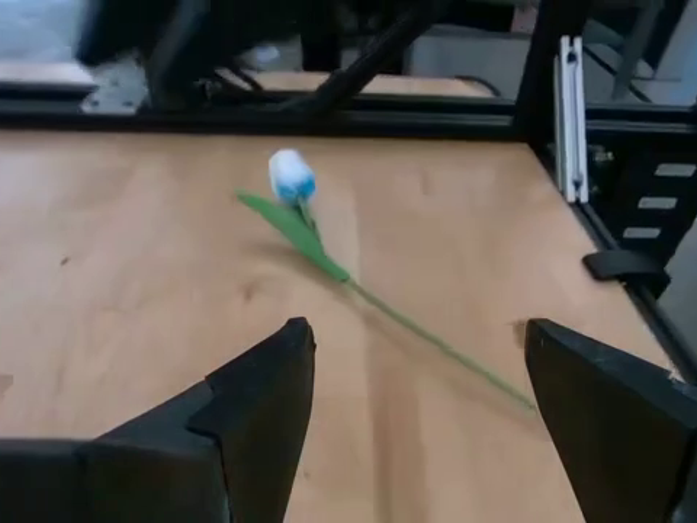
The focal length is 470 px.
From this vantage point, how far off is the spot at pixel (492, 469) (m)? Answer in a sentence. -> From the lens, the spot at pixel (492, 469) is about 0.222m away.
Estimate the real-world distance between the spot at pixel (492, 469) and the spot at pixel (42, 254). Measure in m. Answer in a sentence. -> The segment joining the spot at pixel (492, 469) and the spot at pixel (42, 254) has a length of 0.322m.
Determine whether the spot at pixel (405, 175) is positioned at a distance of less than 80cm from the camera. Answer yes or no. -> yes
